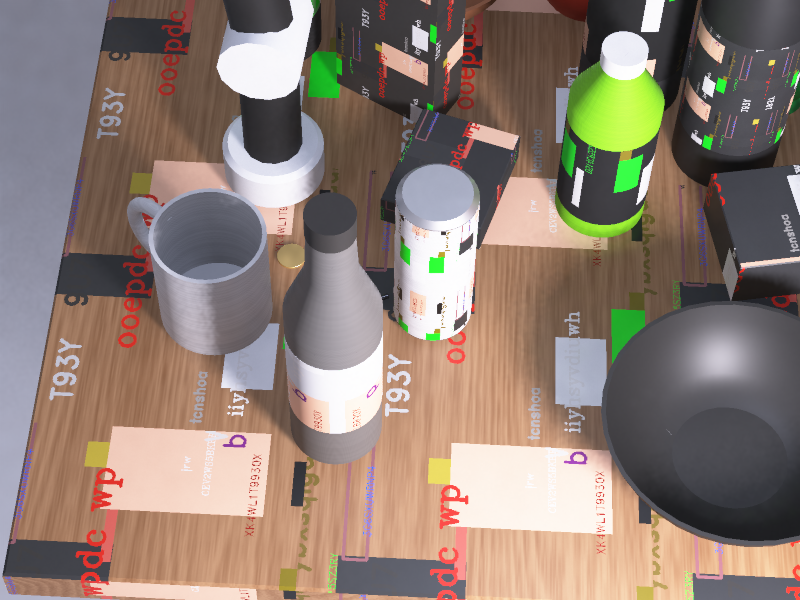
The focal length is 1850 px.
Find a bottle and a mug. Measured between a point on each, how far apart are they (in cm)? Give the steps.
Bottle: at (333, 339), depth ≈ 107.9 cm
Mug: at (208, 251), depth ≈ 126.9 cm
Difference in the image plane ≈ 10.9 cm
Depth difference = 126.9 - 107.9 = 19.0 cm
Distance = sqrt(difference in the image plane^2 + depth difference^2) = sqrt(10.9^2 + 19.0^2) = 21.9 cm
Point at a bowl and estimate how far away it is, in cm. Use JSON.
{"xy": [712, 421], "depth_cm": 121.5}
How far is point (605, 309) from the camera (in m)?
1.268
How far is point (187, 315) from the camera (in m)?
1.208
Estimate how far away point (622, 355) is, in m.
1.184
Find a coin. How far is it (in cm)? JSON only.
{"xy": [291, 256], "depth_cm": 128.7}
